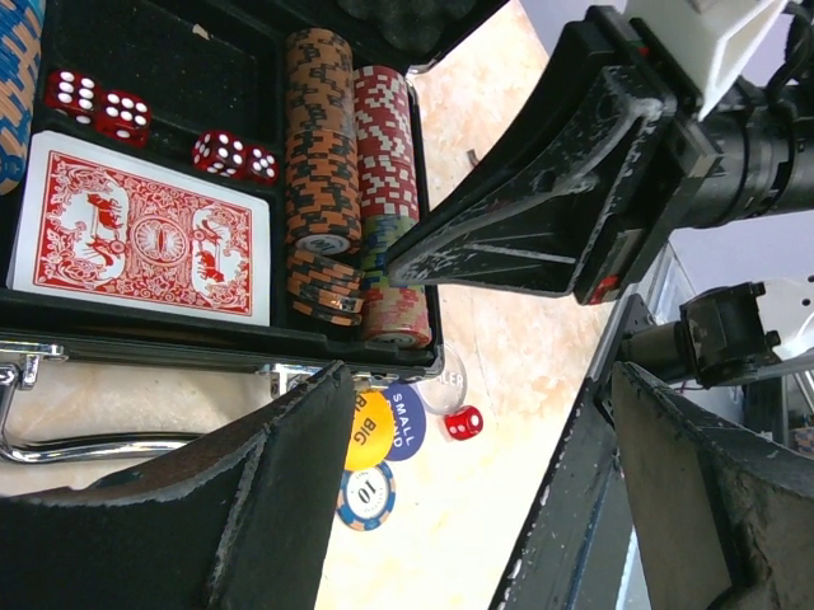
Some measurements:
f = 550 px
Question: How far do I need to slide sideways to line up with the yellow button @ (373, 418)? Answer in centimeters. Format: JSON Positive means left.
Answer: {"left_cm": 6.0}

Question: Is the red die @ (70, 95) to the gripper's left or to its right? Format: JSON
Answer: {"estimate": "left"}

Question: How far is the yellow button @ (373, 418) beyond where the jaws currently end, along the gripper axis? Answer in centimeters. Format: JSON
Answer: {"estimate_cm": 6.6}

Question: How far should the end effector advance along its axis to be level with the red die @ (70, 95)? Answer in centimeters. Format: JSON
Answer: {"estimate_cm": 11.5}

